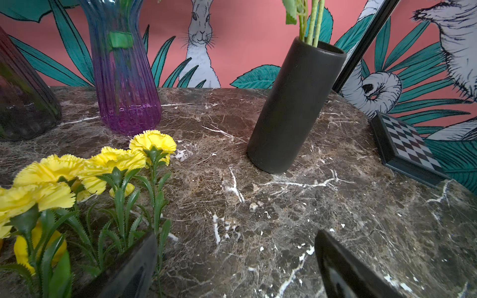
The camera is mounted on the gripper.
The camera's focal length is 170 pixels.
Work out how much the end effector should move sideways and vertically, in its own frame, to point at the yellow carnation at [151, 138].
To center the yellow carnation at [151, 138] on the tool axis, the gripper moves 12.7 cm left and 2.0 cm down.
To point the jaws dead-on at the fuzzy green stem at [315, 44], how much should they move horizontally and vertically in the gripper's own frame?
The lateral and vertical move bringing the gripper in line with the fuzzy green stem at [315, 44] is 10.8 cm right and 9.9 cm up.
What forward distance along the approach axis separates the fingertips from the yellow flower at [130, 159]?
Along where the gripper points, the separation between its tips and the yellow flower at [130, 159] is 13.4 cm.
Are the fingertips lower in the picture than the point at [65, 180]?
Yes.
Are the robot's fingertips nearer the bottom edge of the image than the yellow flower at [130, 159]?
Yes.
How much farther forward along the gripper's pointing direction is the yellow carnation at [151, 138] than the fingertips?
Along the gripper's pointing direction, the yellow carnation at [151, 138] lies ahead of the fingertips by 17.2 cm.
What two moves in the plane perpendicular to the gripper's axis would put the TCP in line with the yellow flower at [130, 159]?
The alignment correction needed for the yellow flower at [130, 159] in the gripper's own frame is 14.3 cm left and 3.3 cm down.
